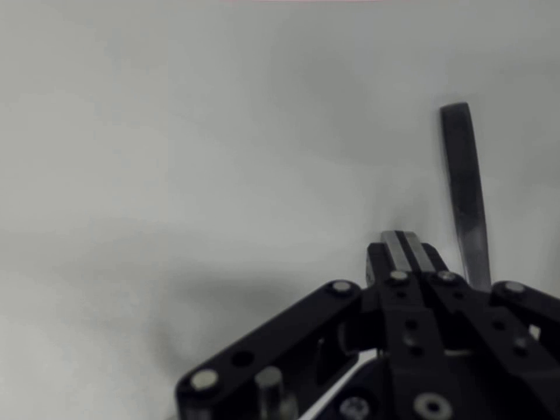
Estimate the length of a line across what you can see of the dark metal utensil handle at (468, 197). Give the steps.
Real span ~ 1.2 cm
Opposite edges: (450, 200), (482, 195)
Span in the image = sqrt((482 - 450)**2 + (200 - 195)**2) = 32 px
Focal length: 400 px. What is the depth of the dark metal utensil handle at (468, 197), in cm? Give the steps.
Depth = focal length * real span / span in the image = 400 * 1.2 / 32 = 15.0 cm
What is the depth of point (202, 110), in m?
0.152
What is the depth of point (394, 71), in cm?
14.1
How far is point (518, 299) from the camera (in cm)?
11.4
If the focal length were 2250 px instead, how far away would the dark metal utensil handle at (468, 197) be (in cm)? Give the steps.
Depth = focal length * real span / span in the image = 2250 * 1.2 / 32 = 84.4 cm
